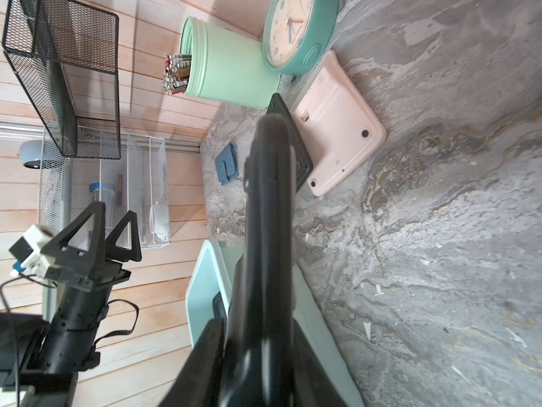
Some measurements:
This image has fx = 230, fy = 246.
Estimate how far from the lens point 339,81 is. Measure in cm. 26.9 centimeters
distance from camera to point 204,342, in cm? 7.5 centimeters
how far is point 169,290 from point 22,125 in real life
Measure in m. 0.619 meters
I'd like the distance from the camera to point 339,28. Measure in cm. 29.9 centimeters
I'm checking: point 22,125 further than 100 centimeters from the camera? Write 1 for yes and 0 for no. 0
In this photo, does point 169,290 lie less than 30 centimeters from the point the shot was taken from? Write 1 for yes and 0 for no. 0
